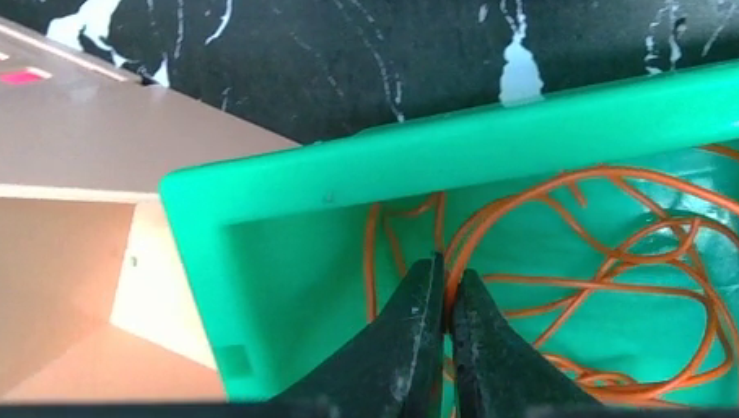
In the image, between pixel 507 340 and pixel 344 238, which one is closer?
pixel 507 340

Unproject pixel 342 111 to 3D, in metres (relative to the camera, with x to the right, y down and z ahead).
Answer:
(-0.007, -0.027, 0.195)

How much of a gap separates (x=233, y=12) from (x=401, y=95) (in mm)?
51

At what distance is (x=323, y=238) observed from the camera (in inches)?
6.03

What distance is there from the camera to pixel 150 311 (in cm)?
23.3

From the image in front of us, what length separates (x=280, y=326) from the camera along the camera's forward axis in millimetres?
133

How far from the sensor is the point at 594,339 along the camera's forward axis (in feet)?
0.61

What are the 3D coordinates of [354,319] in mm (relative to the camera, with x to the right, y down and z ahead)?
(-3, 25, 164)

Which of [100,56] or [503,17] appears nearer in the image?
[503,17]

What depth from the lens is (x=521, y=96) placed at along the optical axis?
17.8 centimetres

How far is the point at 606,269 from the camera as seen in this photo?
0.583 ft

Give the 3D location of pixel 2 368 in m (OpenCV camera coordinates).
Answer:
(-0.093, 0.041, 0.193)

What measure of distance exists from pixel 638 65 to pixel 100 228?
0.15 m

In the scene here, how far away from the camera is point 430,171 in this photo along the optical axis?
10.8cm

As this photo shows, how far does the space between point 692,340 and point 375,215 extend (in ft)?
0.29

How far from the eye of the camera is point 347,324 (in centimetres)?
16.0

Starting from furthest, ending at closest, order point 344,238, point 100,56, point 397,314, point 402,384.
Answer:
1. point 100,56
2. point 344,238
3. point 397,314
4. point 402,384

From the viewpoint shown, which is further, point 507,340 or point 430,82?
point 430,82

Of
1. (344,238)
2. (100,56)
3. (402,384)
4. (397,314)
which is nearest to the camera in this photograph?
(402,384)

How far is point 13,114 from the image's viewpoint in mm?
165

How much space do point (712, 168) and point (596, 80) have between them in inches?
1.40
